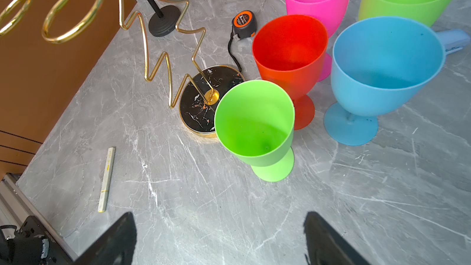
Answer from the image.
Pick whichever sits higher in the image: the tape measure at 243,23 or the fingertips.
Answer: the tape measure at 243,23
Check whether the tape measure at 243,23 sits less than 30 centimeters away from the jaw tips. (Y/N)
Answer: N
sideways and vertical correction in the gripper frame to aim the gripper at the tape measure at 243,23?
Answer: 4.8 centimeters to the right, 4.9 centimeters up
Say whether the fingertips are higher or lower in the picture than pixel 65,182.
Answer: lower
